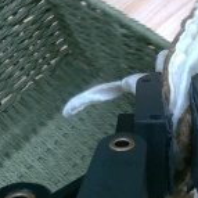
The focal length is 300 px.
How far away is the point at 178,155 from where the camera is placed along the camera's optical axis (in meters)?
0.093

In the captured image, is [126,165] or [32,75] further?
[32,75]

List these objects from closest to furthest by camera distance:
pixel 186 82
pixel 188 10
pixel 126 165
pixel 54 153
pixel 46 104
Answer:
pixel 126 165 → pixel 186 82 → pixel 54 153 → pixel 46 104 → pixel 188 10

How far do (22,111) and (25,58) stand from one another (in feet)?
0.163

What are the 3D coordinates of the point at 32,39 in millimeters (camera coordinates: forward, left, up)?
(264, 54, 50)

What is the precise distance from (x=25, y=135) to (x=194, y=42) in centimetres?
20.6

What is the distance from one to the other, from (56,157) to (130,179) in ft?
0.684

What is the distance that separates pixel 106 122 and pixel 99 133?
0.012 m

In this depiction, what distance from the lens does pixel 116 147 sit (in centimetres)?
7.5

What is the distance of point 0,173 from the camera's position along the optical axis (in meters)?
0.266

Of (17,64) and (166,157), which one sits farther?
(17,64)

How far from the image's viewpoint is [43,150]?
0.270 metres

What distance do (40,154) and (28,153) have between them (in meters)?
0.011

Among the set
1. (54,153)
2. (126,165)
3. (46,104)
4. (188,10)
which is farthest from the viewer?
(188,10)

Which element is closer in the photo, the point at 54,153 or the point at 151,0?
the point at 54,153

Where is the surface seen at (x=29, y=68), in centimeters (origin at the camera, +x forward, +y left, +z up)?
(28.5, 6.0, 2.7)

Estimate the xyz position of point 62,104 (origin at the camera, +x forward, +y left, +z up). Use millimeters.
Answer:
(288, 32, -5)

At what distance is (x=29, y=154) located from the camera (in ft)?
0.886

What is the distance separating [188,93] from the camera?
3.92 inches

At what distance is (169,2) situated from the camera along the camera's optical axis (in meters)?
0.335

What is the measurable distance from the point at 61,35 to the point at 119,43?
97 mm

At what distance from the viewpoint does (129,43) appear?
188mm

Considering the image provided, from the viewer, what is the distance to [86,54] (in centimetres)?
28.2
